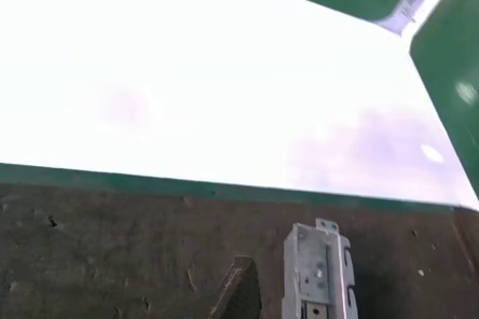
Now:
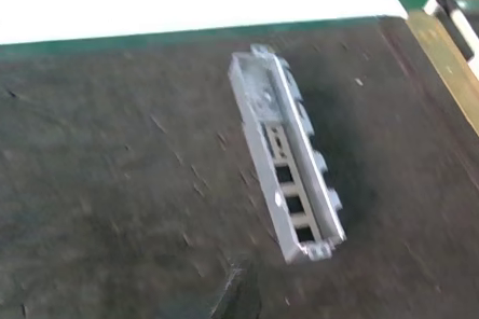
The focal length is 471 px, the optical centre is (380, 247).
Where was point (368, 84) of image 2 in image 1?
[430, 278]
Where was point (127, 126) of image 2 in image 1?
[157, 278]
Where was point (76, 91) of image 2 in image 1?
[119, 230]
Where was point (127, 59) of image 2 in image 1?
[186, 208]
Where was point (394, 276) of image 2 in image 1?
out of view
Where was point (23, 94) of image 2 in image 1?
[63, 224]
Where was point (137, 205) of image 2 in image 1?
out of view
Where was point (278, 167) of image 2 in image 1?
out of view
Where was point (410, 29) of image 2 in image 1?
out of view
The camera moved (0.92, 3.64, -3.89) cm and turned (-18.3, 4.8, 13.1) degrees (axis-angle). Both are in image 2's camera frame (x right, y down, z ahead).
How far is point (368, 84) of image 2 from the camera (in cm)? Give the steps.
Same point in image 1: (430, 278)
Lens distortion: small
Corrected for the turn = (430, 278) rotated by (18.3, -4.8, -13.1) degrees = (380, 118)
Parallax in y = 118 − 84 = 34 px
Pixels from centre = 118 − 247 = -129 px
Depth = (focal length × move down − pixels from centre × move ahead) ÷ parallax = (471 × 3.64 − (-129) × (-3.89)) ÷ 34 = (1714.44 − 501.81) ÷ 34 = 1212.63 ÷ 34 = 35.7 cm
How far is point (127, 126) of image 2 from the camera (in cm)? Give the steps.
Same point in image 1: (157, 278)
Lens distortion: small
Corrected for the turn = (157, 278) rotated by (18.3, -4.8, -13.1) degrees = (99, 183)
Parallax in y = 183 − 126 = 57 px
Pixels from centre = 183 − 247 = -64 px
Depth = (focal length × move down − pixels from centre × move ahead) ÷ parallax = (471 × 3.64 − (-64) × (-3.89)) ÷ 57 = (1714.44 − 248.96) ÷ 57 = 1465.48 ÷ 57 = 25.7 cm
